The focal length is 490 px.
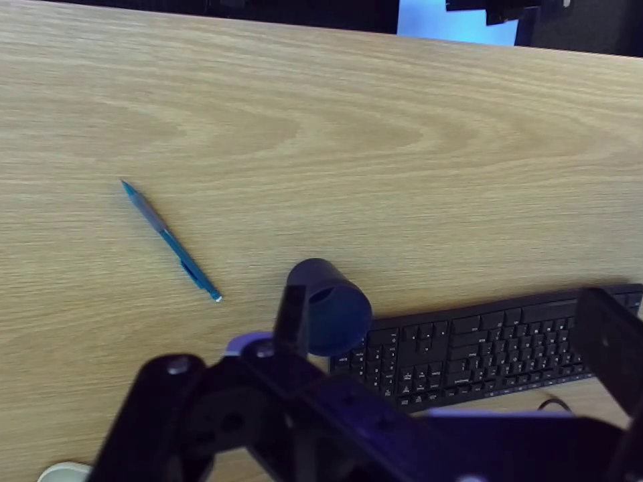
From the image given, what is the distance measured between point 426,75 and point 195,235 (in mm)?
264

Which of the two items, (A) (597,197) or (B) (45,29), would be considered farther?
(A) (597,197)

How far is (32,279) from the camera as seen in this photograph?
0.452 meters

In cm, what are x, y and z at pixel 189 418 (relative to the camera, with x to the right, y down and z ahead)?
(-2.5, 3.4, 9.6)

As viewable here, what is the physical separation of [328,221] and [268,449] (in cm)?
38.7

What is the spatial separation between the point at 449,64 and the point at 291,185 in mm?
189

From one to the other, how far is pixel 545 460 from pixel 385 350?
1.542 feet

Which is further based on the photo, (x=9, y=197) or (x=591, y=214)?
(x=591, y=214)

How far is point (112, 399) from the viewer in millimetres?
518

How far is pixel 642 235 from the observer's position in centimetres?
59.7

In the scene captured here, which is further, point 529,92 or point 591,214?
point 591,214

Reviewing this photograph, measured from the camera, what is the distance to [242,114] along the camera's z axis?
436 millimetres

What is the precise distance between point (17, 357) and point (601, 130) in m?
0.635

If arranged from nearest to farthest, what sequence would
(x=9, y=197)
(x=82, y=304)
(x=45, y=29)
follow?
(x=45, y=29) < (x=9, y=197) < (x=82, y=304)

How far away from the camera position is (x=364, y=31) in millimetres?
430

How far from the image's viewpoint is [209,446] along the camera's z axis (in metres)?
0.114

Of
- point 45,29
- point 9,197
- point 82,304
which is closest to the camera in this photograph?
point 45,29

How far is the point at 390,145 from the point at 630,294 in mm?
396

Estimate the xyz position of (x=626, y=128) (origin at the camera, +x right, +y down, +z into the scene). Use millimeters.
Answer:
(341, -126, 529)

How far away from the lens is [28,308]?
1.514 feet

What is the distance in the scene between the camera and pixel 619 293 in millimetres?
608

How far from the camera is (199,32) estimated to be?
15.89 inches

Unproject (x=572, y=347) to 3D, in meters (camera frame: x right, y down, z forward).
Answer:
(0.322, 0.137, 0.612)
